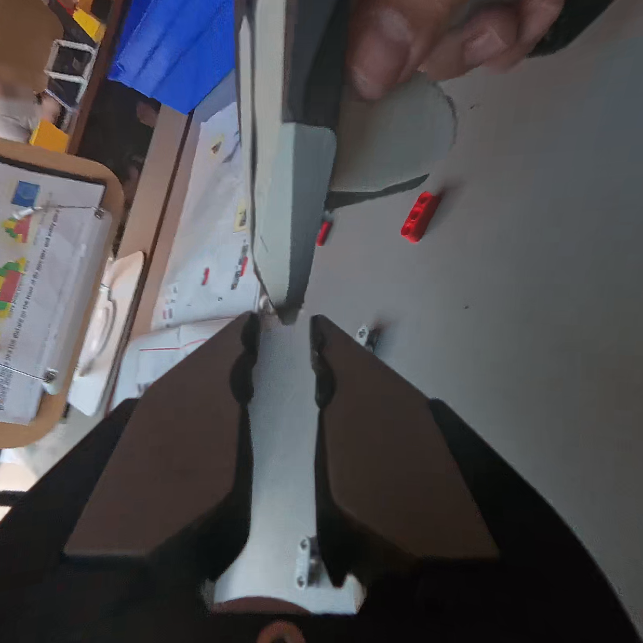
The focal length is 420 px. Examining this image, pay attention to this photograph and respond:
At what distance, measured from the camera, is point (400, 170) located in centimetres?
13.7

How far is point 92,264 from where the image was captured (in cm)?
44.2

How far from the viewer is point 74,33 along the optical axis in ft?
5.851

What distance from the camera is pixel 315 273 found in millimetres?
268

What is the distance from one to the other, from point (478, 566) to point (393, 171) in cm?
11.1

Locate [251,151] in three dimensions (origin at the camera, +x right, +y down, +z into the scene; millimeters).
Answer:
(-25, -56, 145)

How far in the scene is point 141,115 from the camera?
6.992 ft

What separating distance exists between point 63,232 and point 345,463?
1.624ft

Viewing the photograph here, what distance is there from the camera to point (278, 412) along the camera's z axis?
24.9 cm

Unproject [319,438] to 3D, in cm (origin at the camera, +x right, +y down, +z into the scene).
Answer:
(-0.1, 2.5, 8.4)

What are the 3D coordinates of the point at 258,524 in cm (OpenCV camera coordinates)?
(-3.7, 11.8, 22.8)

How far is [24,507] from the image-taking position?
64 millimetres

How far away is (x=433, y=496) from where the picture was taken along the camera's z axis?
72 mm

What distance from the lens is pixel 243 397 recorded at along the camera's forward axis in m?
0.107
